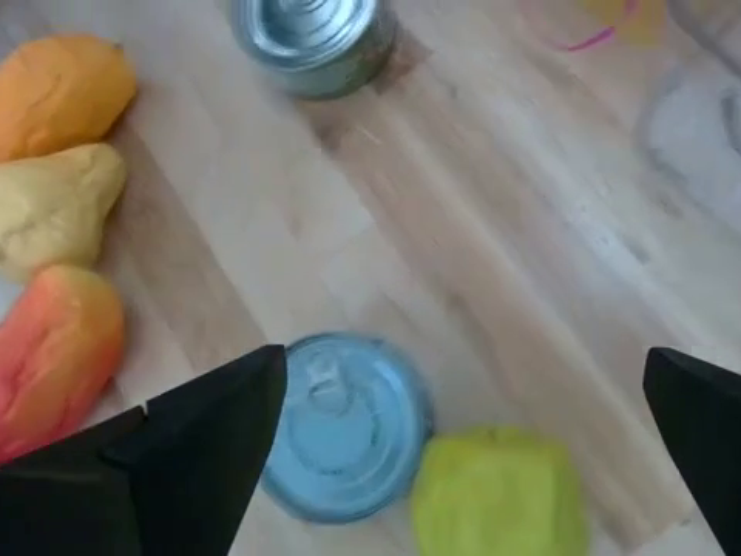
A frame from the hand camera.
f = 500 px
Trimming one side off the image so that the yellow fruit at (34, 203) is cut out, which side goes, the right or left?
left
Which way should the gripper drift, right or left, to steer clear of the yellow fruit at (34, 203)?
right
